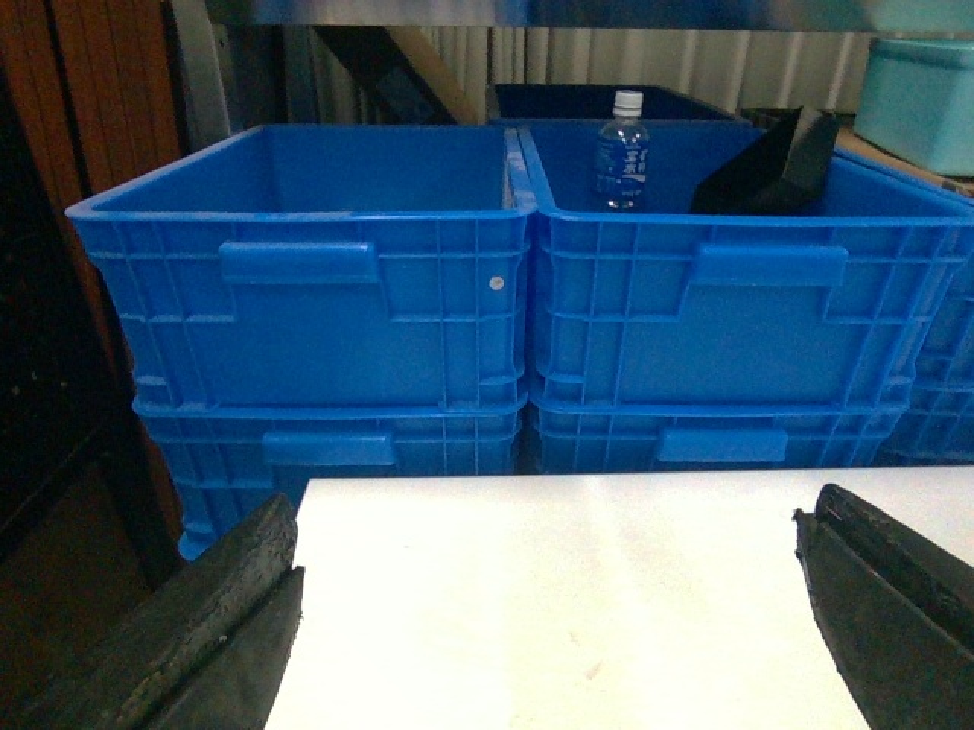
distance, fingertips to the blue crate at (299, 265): 345 mm
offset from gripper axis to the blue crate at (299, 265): 138 mm left, 70 mm down
